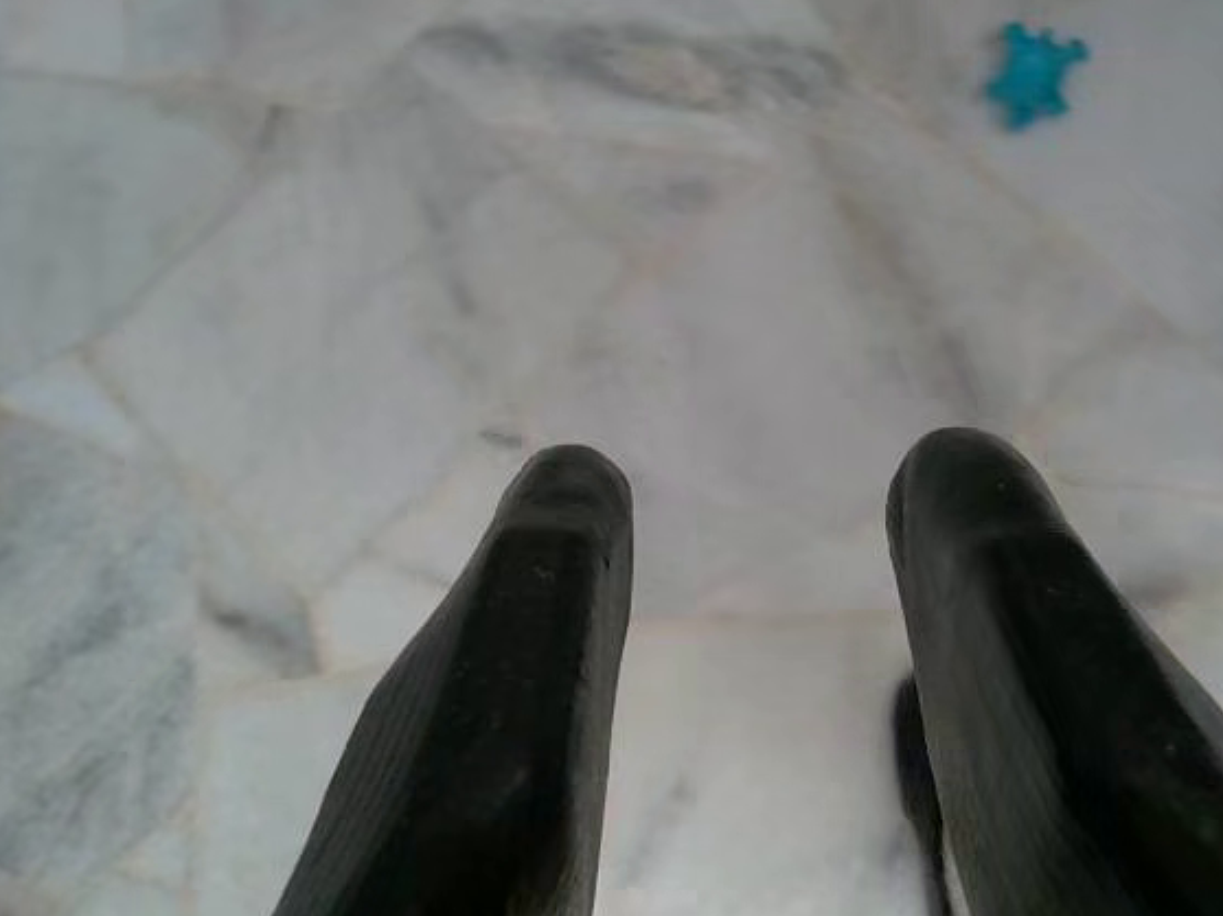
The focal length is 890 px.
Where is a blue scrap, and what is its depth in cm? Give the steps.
Location: (1035, 75)
Edge pixels: (1020, 130), (1048, 31)
Size in the image = √((1048 - 1020)² + (130 - 31)²) = 103 px
True size ≈ 9.3 cm
Depth = focal length × true size / size in the image = 890 × 9.3 / 103 = 80.4 cm
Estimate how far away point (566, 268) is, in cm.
74.7
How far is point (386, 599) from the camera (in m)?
0.687
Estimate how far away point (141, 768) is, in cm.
67.0
